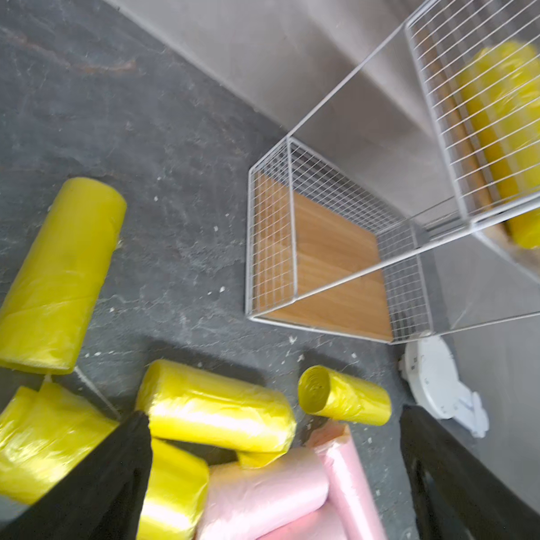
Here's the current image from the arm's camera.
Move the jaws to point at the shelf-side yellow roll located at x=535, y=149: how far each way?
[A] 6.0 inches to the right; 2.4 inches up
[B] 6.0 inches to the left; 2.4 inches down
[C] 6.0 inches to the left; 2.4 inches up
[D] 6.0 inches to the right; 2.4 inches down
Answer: A
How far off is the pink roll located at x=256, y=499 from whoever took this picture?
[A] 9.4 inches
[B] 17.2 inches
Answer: A
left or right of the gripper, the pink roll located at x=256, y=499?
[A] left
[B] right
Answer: A
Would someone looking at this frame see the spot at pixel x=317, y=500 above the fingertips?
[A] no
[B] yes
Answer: A
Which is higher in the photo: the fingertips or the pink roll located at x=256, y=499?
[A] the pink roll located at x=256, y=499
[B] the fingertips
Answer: B
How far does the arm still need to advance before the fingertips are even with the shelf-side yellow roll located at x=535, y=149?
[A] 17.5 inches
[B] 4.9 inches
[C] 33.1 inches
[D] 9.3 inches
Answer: B
